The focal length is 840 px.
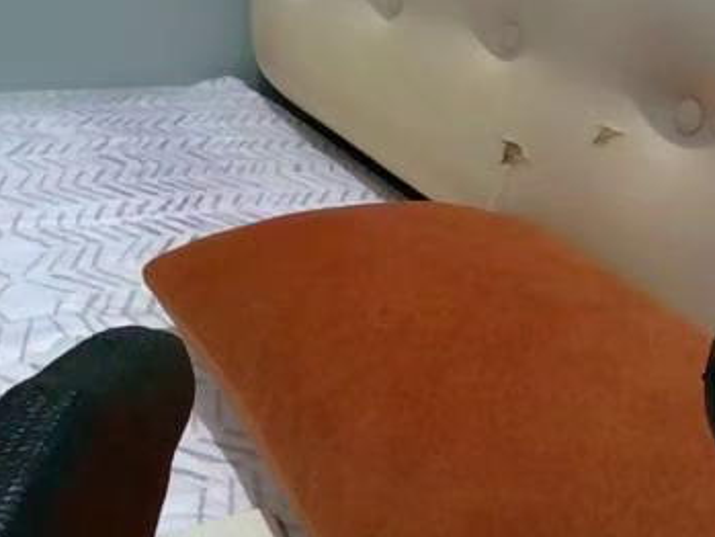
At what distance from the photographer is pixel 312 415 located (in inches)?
13.16

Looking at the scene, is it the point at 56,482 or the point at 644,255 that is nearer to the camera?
the point at 56,482

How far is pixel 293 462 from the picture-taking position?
12.96 inches

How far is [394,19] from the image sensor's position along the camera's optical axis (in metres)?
0.696

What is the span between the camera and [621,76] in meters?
0.481

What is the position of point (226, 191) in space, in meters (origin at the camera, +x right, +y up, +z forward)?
(-0.114, 0.066, 0.729)

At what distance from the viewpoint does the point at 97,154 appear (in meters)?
0.764

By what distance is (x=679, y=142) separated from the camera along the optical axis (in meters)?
0.447

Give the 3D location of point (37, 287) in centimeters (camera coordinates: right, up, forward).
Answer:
(-21.2, -1.4, 55.4)

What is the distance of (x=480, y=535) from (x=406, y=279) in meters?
0.149

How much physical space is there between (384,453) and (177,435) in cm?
21.3

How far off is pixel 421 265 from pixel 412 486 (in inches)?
5.44

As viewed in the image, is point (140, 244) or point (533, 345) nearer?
point (533, 345)

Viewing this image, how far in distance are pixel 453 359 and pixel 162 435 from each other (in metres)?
0.249

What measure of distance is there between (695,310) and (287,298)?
0.219 metres

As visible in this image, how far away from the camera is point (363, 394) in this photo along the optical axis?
330 millimetres

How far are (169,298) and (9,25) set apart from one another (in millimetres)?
560

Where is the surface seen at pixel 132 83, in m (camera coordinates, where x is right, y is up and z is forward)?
(-0.254, 0.208, 0.945)

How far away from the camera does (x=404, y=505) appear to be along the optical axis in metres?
0.286

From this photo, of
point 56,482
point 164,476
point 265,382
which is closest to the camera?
point 56,482

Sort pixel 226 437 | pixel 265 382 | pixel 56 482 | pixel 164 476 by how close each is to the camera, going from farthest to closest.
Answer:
pixel 226 437
pixel 265 382
pixel 164 476
pixel 56 482

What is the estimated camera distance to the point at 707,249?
0.428 metres

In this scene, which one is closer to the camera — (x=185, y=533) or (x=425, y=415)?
(x=425, y=415)
